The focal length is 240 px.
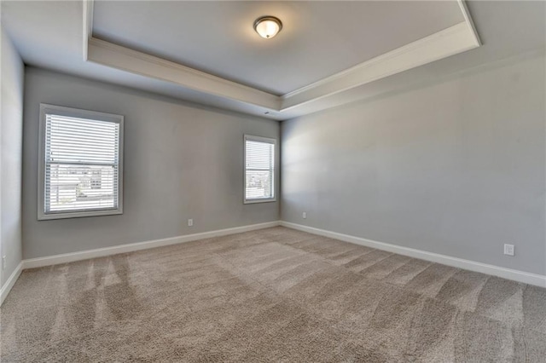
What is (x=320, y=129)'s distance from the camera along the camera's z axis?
5.01m

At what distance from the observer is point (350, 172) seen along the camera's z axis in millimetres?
4516

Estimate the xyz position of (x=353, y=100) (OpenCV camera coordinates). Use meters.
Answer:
(1.46, -1.48, 4.30)

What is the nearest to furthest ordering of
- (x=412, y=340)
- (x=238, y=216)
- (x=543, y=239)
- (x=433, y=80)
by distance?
(x=412, y=340) < (x=543, y=239) < (x=433, y=80) < (x=238, y=216)

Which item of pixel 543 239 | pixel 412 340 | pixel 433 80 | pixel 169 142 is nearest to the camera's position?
pixel 412 340

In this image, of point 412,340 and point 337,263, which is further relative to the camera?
point 337,263

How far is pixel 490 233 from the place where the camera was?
9.86ft

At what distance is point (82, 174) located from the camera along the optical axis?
3.42 m

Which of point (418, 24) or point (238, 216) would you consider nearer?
point (418, 24)

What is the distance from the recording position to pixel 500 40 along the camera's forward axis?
2506 millimetres

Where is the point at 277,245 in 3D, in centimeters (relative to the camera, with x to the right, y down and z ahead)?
(8, 114, 419)

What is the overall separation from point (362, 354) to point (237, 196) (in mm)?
3903

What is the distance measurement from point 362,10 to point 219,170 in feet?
11.6

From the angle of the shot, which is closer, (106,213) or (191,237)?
(106,213)

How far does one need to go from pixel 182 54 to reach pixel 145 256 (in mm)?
2971

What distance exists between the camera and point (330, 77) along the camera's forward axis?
3.94 metres

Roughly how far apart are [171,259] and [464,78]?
4788 mm

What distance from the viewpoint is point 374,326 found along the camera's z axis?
1.94 meters

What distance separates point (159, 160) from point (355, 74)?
11.5 ft

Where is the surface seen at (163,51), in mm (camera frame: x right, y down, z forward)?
(-1455, -1726, 3145)

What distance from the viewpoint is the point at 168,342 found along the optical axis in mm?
1743

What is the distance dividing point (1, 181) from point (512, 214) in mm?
5520

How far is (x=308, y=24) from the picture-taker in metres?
2.60
